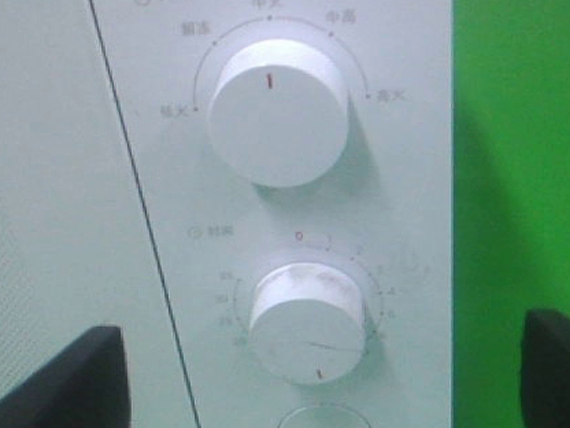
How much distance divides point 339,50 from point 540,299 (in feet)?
0.803

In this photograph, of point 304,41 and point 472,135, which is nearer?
point 304,41

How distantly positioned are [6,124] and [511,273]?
29.0 cm

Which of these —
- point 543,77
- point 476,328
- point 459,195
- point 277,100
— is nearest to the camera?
point 277,100

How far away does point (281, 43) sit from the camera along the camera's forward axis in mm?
174

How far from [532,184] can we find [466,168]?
4.8 cm

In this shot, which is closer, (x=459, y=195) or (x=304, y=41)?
(x=304, y=41)

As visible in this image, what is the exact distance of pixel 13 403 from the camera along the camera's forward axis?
0.092 m

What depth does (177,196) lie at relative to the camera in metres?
0.206

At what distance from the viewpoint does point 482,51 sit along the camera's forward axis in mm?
673

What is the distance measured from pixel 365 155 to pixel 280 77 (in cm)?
4.0

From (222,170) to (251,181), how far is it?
1.9cm

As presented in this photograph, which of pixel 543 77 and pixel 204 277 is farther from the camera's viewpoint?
pixel 543 77

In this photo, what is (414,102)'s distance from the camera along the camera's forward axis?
0.186 meters

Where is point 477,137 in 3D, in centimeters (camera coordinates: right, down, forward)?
(15.1, -5.9, 52.9)

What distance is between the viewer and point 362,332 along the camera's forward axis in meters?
0.208

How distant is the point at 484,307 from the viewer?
0.369 meters

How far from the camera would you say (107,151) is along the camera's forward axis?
20.0cm

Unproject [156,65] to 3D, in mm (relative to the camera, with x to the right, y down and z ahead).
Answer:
(-34, -40, 185)

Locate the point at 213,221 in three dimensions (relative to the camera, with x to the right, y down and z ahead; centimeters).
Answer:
(-2.2, 0.2, 21.0)

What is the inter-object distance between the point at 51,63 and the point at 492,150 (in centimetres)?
39.1

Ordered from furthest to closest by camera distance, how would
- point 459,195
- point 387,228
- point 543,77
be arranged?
point 543,77, point 459,195, point 387,228

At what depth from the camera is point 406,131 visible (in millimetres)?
191
